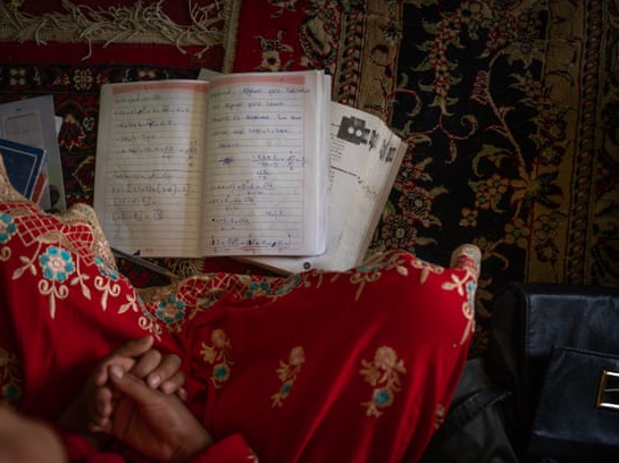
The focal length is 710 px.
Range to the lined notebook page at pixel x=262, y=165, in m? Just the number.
0.798

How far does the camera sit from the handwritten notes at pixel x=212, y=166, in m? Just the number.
0.808

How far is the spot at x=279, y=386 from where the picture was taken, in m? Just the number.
0.601

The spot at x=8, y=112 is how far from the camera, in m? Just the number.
0.849

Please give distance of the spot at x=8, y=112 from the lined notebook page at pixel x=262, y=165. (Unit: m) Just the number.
0.315

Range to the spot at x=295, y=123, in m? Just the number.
0.803

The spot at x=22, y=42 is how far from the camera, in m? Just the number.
0.878

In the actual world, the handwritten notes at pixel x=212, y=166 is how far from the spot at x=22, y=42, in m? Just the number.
0.296

